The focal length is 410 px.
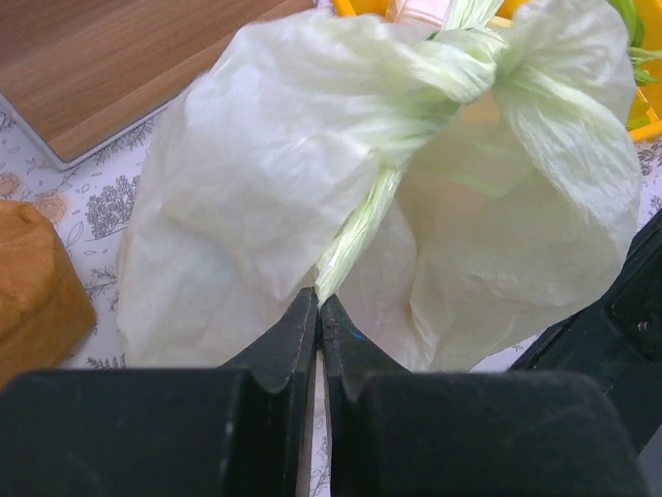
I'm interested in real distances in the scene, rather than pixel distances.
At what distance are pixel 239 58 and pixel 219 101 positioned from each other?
0.064 feet

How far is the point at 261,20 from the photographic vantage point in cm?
40.1

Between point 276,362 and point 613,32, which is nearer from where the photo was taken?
point 276,362

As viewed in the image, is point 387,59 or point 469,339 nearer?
point 387,59

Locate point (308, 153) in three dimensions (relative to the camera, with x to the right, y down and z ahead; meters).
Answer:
(-0.005, -0.034, 0.141)

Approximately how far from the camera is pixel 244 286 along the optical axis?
0.526 ft

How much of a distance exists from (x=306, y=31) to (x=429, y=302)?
145 millimetres

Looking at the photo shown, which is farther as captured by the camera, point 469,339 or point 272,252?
point 469,339

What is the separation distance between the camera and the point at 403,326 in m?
0.23

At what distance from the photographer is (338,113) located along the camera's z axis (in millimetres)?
141

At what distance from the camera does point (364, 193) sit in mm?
139

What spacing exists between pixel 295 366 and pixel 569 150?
119 millimetres

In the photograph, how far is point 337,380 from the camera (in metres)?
0.07

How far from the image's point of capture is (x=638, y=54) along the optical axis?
43.1cm

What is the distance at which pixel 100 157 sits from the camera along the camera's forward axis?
0.35 m

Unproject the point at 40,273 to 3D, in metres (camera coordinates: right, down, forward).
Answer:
(-0.173, 0.013, 0.246)

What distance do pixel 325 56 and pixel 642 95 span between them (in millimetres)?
486
